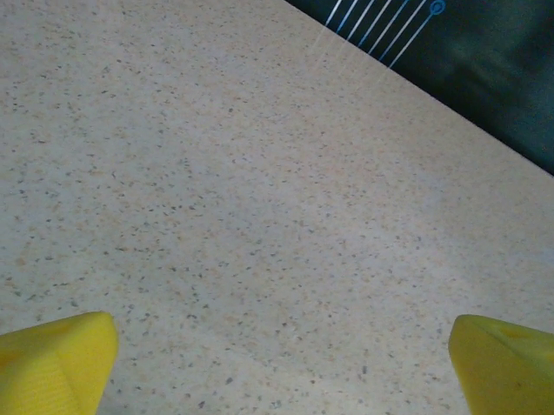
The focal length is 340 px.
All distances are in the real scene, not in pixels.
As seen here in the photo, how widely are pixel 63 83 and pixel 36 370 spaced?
24.5cm

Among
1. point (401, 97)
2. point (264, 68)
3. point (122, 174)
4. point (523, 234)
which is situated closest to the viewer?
point (122, 174)

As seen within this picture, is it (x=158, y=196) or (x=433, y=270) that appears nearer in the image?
(x=158, y=196)

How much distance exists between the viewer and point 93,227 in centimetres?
20.4

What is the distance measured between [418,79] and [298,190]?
0.33 m

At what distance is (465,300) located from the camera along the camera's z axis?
302 millimetres

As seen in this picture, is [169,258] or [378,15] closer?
[169,258]

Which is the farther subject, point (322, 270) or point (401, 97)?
point (401, 97)

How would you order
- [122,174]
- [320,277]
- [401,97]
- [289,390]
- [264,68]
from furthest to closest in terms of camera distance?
[401,97]
[264,68]
[320,277]
[122,174]
[289,390]

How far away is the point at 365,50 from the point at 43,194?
44.9cm

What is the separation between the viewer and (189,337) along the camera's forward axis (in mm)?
195

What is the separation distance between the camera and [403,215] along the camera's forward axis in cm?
32.7

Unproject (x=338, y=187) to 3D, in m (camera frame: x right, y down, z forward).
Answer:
(0.056, -0.018, 0.309)

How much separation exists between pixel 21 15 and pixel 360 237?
324 millimetres

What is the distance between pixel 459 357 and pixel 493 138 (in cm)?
51.3

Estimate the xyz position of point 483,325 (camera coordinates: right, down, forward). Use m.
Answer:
(0.050, 0.028, 0.081)

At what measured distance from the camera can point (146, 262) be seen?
207mm

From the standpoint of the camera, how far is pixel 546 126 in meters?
0.49

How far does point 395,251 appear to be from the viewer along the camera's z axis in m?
0.30

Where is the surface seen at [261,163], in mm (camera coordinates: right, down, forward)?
(-13, -37, 286)

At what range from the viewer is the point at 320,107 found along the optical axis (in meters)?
0.36

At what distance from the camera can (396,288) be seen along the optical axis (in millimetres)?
276

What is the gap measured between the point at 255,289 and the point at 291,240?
51mm
